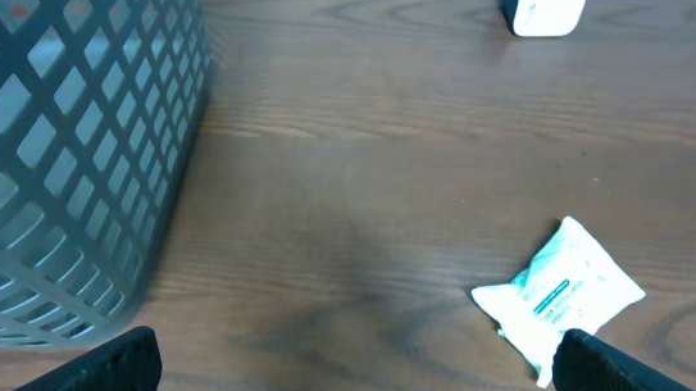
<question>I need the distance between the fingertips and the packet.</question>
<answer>Distance is 293 mm.</answer>
